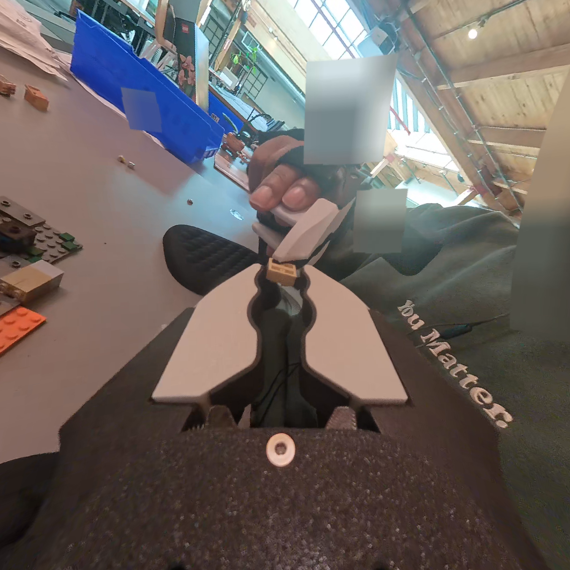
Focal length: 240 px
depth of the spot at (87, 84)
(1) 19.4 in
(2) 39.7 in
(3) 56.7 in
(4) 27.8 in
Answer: (1)
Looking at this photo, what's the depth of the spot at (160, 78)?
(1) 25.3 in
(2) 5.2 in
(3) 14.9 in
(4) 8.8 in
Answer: (1)
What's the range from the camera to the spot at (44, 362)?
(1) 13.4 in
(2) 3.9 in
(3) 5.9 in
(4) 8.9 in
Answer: (3)
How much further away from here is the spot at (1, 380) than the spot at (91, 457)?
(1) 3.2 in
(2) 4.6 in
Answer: (1)
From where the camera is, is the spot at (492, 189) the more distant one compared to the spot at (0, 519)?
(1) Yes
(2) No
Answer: (1)
